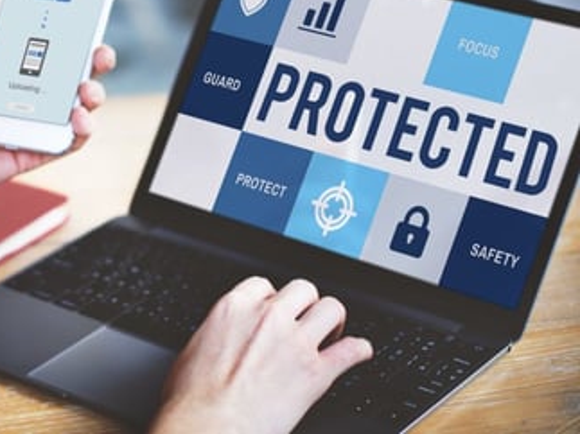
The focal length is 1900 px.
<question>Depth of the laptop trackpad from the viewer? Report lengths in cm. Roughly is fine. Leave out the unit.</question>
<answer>104</answer>
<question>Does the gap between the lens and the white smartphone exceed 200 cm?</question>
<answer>no</answer>
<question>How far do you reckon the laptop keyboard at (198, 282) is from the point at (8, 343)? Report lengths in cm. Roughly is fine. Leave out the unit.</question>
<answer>12</answer>
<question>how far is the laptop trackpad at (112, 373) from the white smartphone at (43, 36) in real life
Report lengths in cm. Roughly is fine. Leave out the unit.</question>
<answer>22</answer>
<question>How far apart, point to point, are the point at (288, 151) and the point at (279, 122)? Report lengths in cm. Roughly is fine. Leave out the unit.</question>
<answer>2</answer>
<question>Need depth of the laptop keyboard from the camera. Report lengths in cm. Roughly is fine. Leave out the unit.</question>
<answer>111</answer>
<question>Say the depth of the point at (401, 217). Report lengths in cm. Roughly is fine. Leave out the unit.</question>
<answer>108</answer>
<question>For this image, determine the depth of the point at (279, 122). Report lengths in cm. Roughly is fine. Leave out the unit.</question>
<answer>113</answer>
